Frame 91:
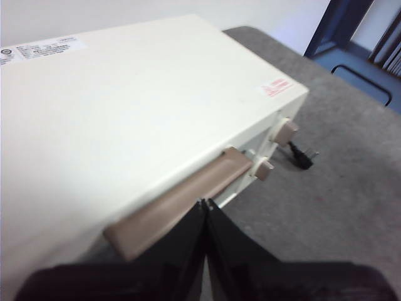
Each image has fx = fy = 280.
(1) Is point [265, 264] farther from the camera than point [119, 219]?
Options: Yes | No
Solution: No
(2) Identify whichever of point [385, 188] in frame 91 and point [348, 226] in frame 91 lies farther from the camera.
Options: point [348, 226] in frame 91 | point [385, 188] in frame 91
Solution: point [385, 188] in frame 91
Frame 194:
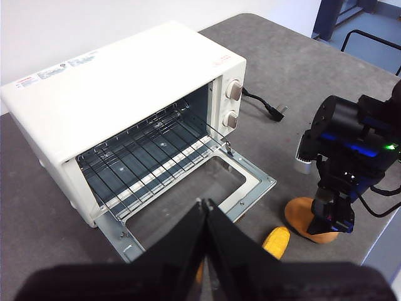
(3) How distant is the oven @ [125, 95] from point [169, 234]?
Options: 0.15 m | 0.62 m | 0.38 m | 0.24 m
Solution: 0.38 m
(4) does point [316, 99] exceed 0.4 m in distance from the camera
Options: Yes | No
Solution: Yes
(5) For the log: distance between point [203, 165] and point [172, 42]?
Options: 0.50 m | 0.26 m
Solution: 0.26 m
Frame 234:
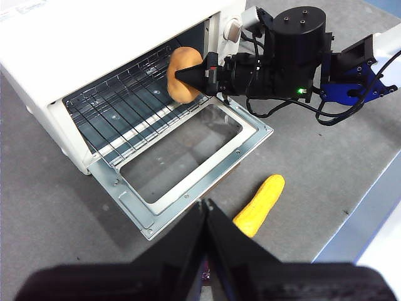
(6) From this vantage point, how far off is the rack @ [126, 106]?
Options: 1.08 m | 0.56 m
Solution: 0.56 m
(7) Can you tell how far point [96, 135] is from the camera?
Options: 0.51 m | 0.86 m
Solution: 0.51 m
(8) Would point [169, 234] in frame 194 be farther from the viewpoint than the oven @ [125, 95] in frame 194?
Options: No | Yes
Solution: No
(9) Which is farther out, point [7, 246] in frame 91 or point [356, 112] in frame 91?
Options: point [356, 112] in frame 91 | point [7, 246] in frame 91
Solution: point [356, 112] in frame 91
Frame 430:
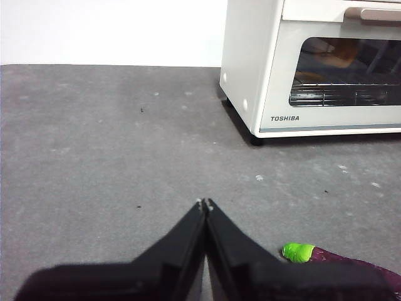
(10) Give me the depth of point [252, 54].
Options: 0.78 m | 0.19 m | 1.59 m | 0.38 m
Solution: 0.38 m
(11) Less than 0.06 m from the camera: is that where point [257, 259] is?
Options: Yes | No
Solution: No
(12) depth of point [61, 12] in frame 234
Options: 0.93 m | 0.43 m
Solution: 0.43 m
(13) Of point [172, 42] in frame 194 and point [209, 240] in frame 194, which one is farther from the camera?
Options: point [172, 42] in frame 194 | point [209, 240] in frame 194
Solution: point [172, 42] in frame 194
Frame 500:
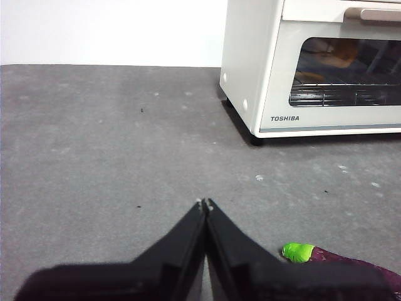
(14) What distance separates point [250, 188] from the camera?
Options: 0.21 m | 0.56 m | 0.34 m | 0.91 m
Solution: 0.34 m
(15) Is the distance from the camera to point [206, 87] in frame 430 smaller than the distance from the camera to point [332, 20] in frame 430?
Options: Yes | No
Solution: No
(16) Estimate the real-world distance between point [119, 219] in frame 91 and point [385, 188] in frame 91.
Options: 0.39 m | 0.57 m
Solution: 0.57 m
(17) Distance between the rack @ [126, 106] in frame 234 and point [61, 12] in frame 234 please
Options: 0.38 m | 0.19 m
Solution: 0.19 m
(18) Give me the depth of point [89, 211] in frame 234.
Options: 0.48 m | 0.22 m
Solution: 0.48 m
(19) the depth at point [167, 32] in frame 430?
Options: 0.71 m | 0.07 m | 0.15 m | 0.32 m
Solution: 0.71 m
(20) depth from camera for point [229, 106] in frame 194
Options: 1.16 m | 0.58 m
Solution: 0.58 m
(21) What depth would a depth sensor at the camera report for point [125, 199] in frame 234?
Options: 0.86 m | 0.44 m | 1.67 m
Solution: 0.44 m
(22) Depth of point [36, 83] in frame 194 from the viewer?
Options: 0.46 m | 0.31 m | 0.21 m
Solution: 0.46 m
